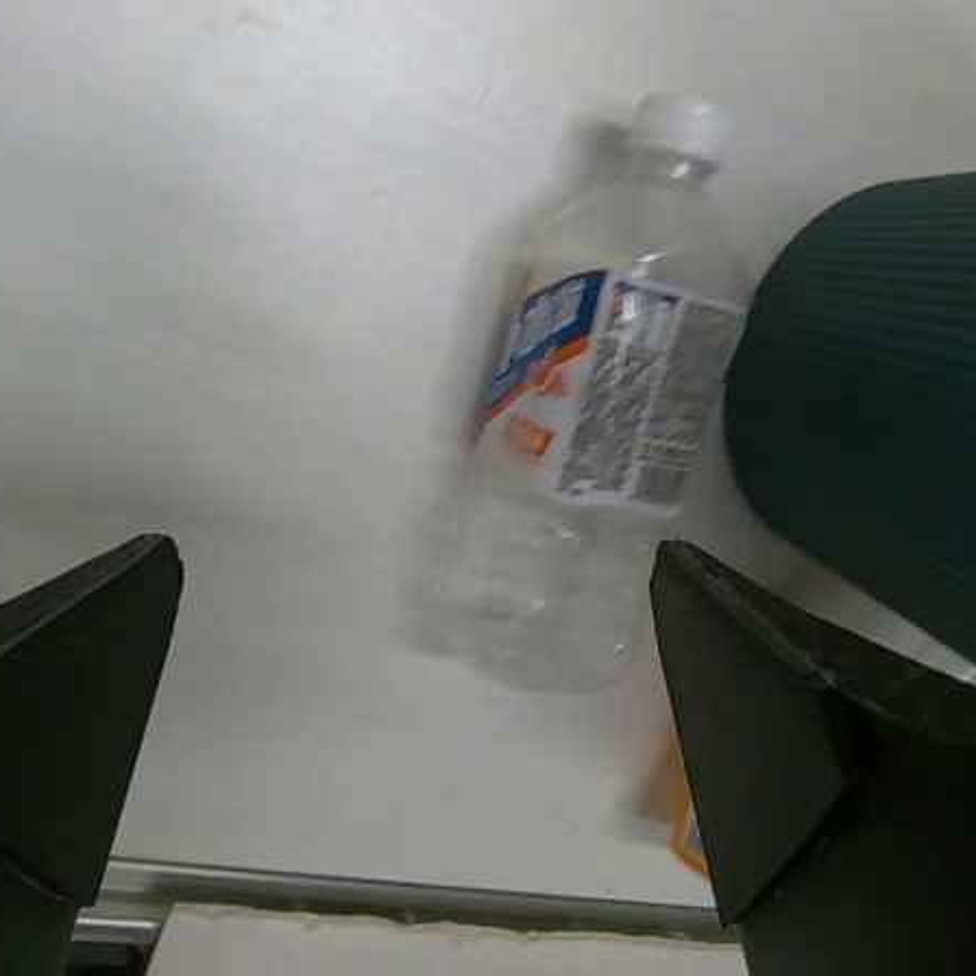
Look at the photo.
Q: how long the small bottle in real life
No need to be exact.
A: I'd guess 22 cm.
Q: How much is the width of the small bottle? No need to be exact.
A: Around 7 cm across.
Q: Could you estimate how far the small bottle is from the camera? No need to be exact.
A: I'd estimate 26 cm.
